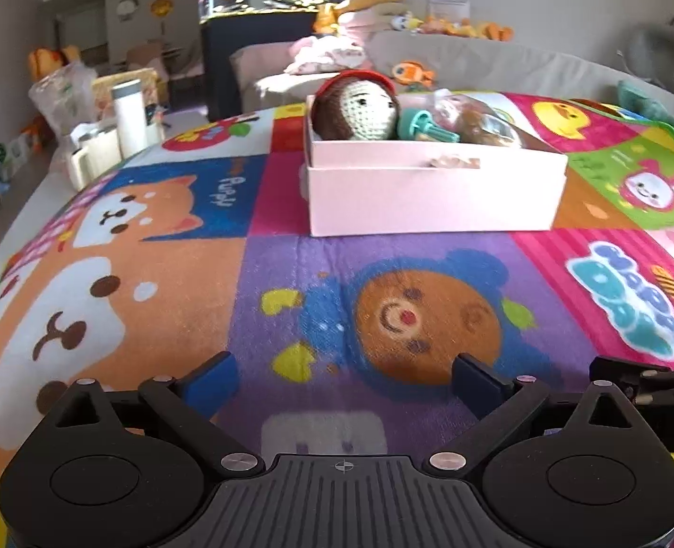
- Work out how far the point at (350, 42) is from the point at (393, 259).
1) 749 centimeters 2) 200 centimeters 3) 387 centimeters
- 2
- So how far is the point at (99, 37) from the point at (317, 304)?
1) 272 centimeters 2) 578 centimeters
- 2
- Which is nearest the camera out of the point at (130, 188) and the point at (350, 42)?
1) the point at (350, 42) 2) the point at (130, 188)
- 2
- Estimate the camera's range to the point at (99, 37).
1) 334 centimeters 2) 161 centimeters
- 1
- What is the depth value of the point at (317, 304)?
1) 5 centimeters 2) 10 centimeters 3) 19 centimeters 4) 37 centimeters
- 3
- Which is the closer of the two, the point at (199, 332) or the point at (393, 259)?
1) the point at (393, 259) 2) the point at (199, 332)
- 2
